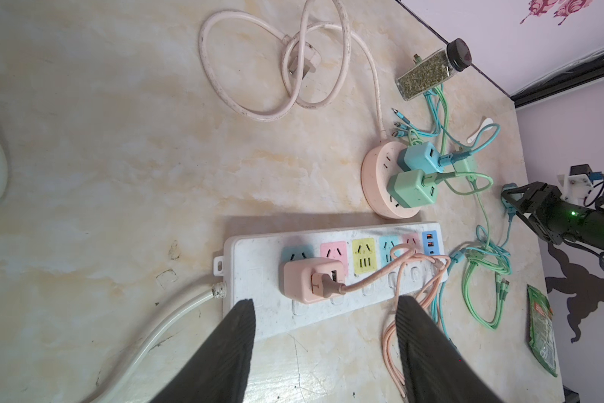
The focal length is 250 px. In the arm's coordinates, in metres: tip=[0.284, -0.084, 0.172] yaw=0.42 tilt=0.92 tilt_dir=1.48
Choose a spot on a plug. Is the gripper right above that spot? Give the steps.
Plug: at (303, 271)
Going straight down, the gripper lands at: (230, 282)
Error right in the picture ≈ 0.041 m
Error up in the picture ≈ 0.009 m
Picture right, in the arm's axes = (cos(yaw), sin(yaw)) = (cos(0.42), sin(0.42)) = (0.913, 0.408)
Picture up, in the arm's axes = (-sin(yaw), cos(yaw)) = (-0.408, 0.913)
Move = error right × picture right + error up × picture up = 0.041 × (0.913, 0.408) + 0.009 × (-0.408, 0.913) = (0.034, 0.025) m
Target = tip + move = (0.284, -0.084) + (0.034, 0.025) = (0.318, -0.059) m
Length of the move = √(0.034² + 0.025²) = 0.042 m
Lined up (within 0.02 m)? 0.042 ≥ 0.02, so no
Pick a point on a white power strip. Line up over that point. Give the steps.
White power strip: at (248, 265)
Going straight down, the gripper lands at: (230, 282)
Error right in the picture ≈ 0.013 m
Error up in the picture ≈ 0.012 m
Picture right, in the arm's axes = (cos(yaw), sin(yaw)) = (cos(0.42), sin(0.42)) = (0.913, 0.408)
Picture up, in the arm's axes = (-sin(yaw), cos(yaw)) = (-0.408, 0.913)
Move = error right × picture right + error up × picture up = 0.013 × (0.913, 0.408) + 0.012 × (-0.408, 0.913) = (0.007, 0.016) m
Target = tip + move = (0.284, -0.084) + (0.007, 0.016) = (0.291, -0.068) m
Length of the move = √(0.007² + 0.016²) = 0.017 m
Already lined up (within 0.02 m)? 0.017 < 0.02, so yes
